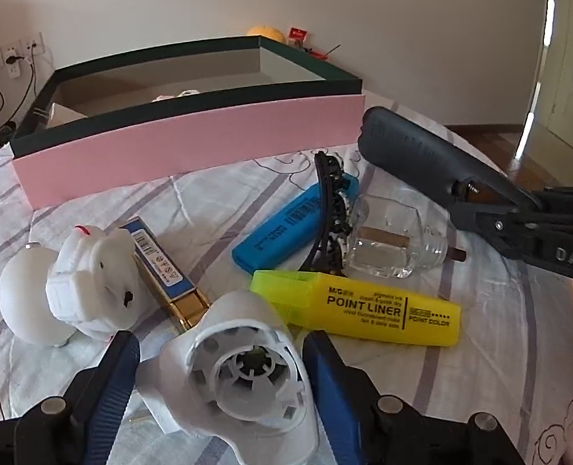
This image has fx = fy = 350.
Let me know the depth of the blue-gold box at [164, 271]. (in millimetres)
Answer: 151
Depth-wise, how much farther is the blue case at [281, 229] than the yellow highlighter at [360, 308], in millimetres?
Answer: 41
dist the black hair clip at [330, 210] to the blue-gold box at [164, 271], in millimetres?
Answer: 94
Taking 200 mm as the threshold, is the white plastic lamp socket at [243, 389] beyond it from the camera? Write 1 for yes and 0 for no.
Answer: 0
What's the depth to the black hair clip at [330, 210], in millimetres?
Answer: 190
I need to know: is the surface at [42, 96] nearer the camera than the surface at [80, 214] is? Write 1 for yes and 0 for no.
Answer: 0
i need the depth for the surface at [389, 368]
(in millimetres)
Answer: 140
